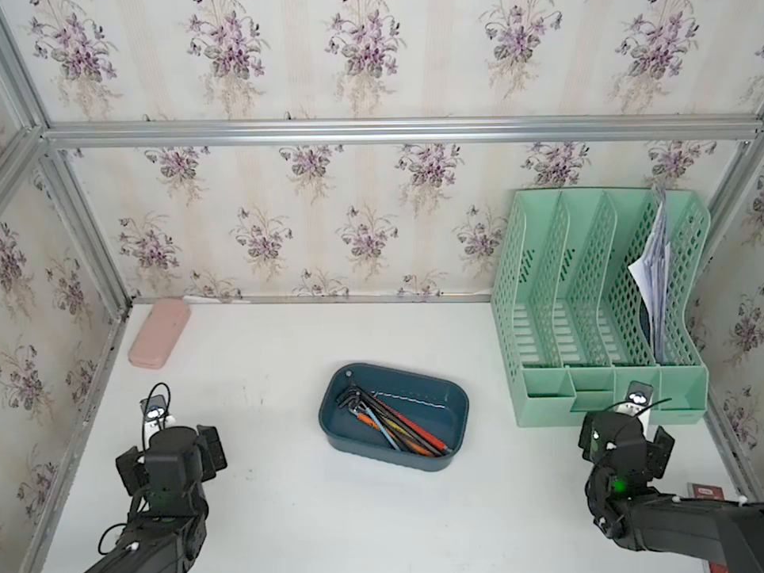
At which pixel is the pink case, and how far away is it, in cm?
(166, 321), 115.7 cm
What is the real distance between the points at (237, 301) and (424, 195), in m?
0.467
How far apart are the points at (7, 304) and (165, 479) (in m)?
0.460
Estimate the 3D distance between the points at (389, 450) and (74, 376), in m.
0.618
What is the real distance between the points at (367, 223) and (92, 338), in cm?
59.9
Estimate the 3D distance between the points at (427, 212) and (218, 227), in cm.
41.3
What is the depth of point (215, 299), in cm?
126.4
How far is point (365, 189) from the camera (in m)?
1.093
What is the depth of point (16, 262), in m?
0.931
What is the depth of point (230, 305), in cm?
125.9
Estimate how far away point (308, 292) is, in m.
1.263
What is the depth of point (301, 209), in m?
1.107
